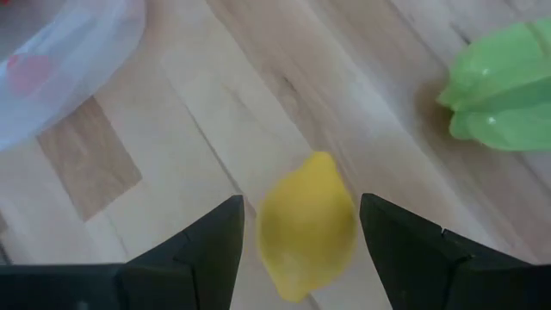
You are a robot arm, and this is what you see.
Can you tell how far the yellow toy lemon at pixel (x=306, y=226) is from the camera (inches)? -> 4.4 inches
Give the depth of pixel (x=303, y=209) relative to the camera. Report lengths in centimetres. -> 11.4 centimetres
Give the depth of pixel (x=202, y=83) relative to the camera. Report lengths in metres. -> 0.158 metres
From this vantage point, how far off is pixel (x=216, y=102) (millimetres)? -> 156 millimetres
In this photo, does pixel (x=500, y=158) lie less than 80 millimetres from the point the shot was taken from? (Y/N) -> N
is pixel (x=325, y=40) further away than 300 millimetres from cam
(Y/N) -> N
